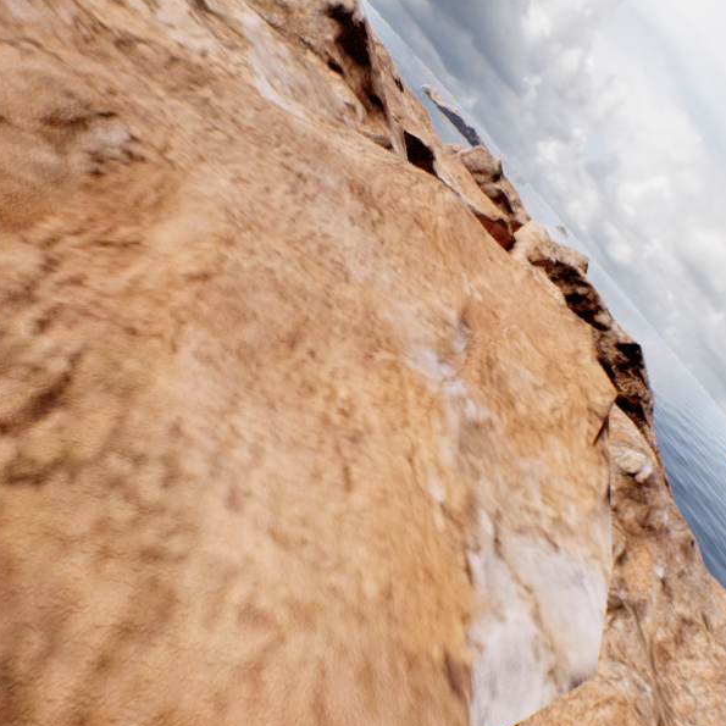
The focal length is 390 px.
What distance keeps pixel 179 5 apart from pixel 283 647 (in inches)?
369

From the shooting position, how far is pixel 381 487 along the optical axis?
12.2 feet

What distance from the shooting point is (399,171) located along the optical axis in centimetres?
901

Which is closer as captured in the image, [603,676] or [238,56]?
[238,56]

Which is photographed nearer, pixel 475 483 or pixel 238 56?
pixel 475 483

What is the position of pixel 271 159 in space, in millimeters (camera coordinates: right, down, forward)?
(-1501, -3342, 6462)

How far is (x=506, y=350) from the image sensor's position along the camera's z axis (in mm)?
7569

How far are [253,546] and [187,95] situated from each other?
651 centimetres

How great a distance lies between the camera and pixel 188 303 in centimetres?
387

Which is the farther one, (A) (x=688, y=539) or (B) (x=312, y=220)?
(A) (x=688, y=539)

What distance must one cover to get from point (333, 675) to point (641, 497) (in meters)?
24.3

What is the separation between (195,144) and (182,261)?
2361 mm

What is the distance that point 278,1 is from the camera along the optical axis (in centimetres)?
1621

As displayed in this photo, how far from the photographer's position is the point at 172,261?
4.16 m

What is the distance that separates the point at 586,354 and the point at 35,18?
35.7ft

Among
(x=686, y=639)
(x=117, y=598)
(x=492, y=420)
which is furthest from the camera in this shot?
(x=686, y=639)

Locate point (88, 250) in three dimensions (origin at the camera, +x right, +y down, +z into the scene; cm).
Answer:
(-267, -109, 383)

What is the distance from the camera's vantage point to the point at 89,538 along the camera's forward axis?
7.13 ft

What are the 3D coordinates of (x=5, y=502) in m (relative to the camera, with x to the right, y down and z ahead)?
(-2.00, 0.78, 2.17)

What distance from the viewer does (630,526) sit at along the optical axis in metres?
20.4

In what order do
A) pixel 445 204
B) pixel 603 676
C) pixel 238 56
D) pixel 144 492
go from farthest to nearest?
pixel 603 676
pixel 445 204
pixel 238 56
pixel 144 492

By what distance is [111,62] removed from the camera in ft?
17.1

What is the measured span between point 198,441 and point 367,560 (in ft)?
5.18
